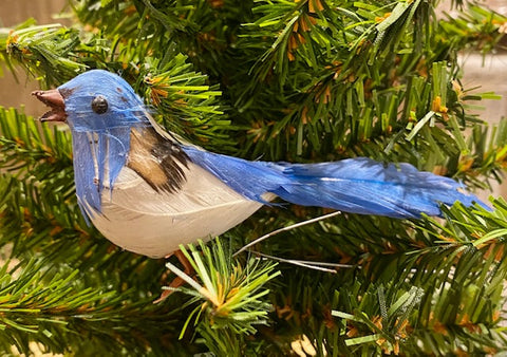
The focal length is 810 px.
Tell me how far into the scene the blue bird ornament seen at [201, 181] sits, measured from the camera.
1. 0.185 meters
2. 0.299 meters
2
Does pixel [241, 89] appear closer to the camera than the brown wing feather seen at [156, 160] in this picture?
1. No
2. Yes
1
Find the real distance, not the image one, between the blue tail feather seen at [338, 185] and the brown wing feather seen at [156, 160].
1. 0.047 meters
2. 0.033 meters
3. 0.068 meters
3
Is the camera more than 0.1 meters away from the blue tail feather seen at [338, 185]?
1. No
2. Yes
2
